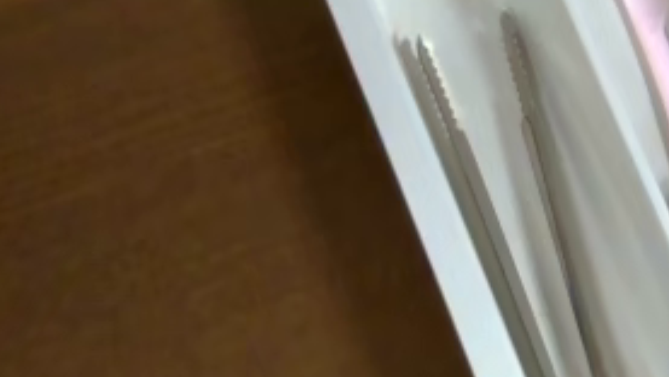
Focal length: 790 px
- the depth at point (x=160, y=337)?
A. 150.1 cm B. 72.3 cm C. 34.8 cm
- C.
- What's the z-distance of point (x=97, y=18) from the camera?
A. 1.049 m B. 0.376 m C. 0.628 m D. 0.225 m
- B.
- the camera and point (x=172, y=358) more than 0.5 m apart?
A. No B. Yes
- A.
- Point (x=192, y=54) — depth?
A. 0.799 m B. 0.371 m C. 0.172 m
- B.
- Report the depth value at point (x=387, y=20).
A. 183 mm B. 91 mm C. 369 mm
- C.
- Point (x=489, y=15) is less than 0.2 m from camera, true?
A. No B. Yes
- A.
